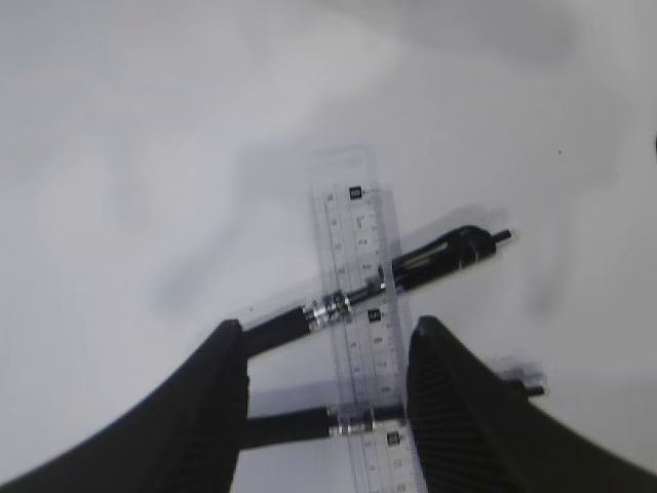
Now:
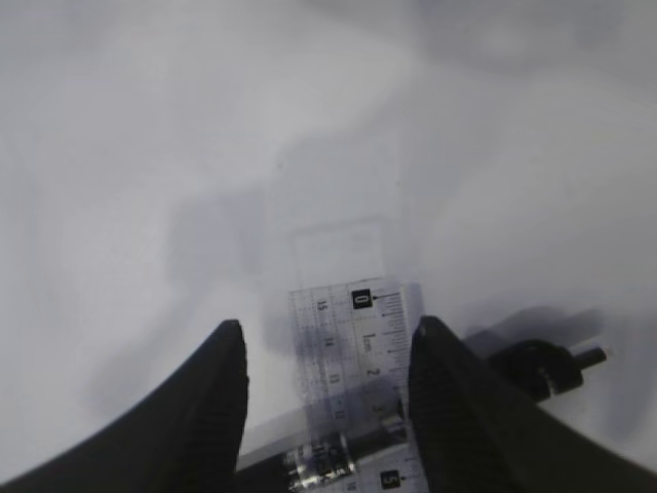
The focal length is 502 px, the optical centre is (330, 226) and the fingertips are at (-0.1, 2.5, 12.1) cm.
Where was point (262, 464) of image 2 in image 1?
[287, 315]
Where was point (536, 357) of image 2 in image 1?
[468, 236]
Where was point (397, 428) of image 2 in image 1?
[379, 285]
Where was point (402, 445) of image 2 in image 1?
[382, 294]
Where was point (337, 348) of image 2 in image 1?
[340, 230]
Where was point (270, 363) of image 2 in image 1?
[294, 246]
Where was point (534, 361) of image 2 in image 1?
[467, 238]
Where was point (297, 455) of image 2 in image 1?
[312, 304]
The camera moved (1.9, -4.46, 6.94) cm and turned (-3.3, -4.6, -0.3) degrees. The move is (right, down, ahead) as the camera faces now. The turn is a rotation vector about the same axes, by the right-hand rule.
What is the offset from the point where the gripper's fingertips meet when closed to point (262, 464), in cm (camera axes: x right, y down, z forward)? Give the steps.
Same point in image 1: (287, 315)
Lens distortion: small
With the camera's turn undone = (287, 315) rotated by (3.3, 4.6, 0.3) degrees = (327, 285)
Shift in y = 285 - 464 = -179 px
Pixels from centre = 285 - 226 = 59 px
Depth = (focal length * move down - pixels from centre * move ahead) / shift = (502 * (-4.46) - 59 * 6.94) / (-179) = (-2238.92 - 409.46) / (-179) = -2648.38 / (-179) = 14.8 cm
Right of the camera = (x - centre x) * depth / focal length = (262 - 330) * 14.8 / 502 = -2.0 cm
Down from the camera = (y - centre y) * depth / focal length = (464 - 226) * 14.8 / 502 = 7.0 cm
From the fingertips = (right, down, depth) - fingertips = (-2.0, 7.0, 14.8) - (-0.1, 2.5, 12.1) = (-1.9, 4.5, 2.7) cm
Between the fingers? no
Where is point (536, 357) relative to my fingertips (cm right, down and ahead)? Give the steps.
Same point in image 1: (468, 236)
Lens distortion: small
With the camera's turn undone = (468, 236) rotated by (3.3, 4.6, 0.3) degrees = (513, 208)
Shift in y = 208 - 357 = -149 px
Pixels from centre = 208 - 226 = -18 px
Depth = (focal length * move down - pixels from centre * move ahead) / shift = (502 * (-4.46) - (-18) * 6.94) / (-149) = (-2238.92 - (-124.92)) / (-149) = -2114 / (-149) = 14.2 cm
Right of the camera = (x - centre x) * depth / focal length = (536 - 330) * 14.2 / 502 = 5.8 cm
Down from the camera = (y - centre y) * depth / focal length = (357 - 226) * 14.2 / 502 = 3.7 cm
From the fingertips = (right, down, depth) - fingertips = (5.8, 3.7, 14.2) - (-0.1, 2.5, 12.1) = (5.9, 1.2, 2.1) cm
Between the fingers? no
